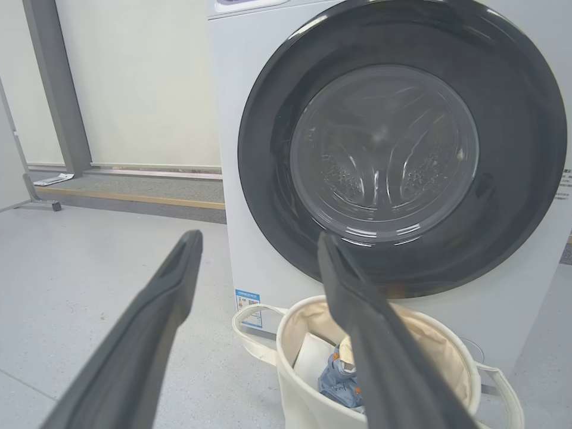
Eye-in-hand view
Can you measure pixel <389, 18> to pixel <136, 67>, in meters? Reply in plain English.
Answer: The 3D distance between pixel <389, 18> and pixel <136, 67> comes to 1.695 m.
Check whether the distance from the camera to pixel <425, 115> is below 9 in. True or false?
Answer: false
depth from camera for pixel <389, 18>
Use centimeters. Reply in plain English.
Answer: The estimated depth of pixel <389, 18> from the camera is 39.3 cm.
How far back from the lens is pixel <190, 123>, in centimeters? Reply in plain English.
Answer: Seen from the camera, pixel <190, 123> lies at a depth of 167.1 cm.
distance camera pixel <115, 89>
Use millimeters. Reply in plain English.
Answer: From where the picture was taken, pixel <115, 89> is about 1722 mm away.
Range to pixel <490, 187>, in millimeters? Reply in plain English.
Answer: Pixel <490, 187> sits 449 mm from the camera.
